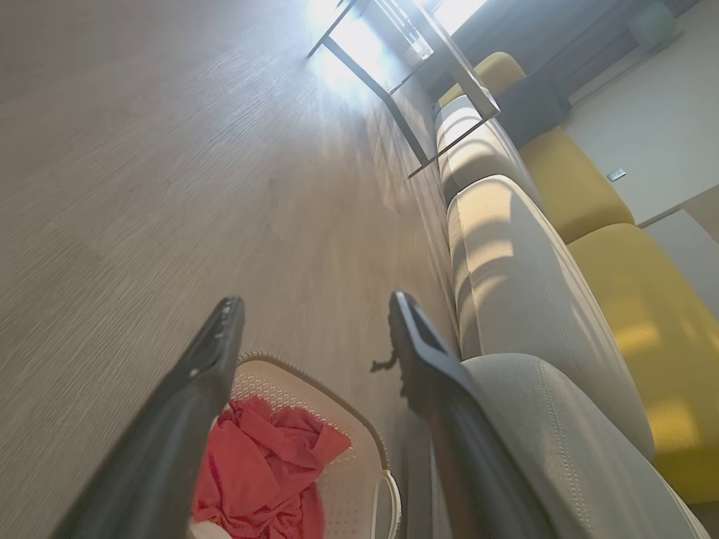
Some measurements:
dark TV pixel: not visible
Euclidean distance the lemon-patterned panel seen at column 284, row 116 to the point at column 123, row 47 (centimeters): not in view
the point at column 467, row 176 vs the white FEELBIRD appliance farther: no white FEELBIRD appliance in this image
pixel of the basket: column 366, row 486
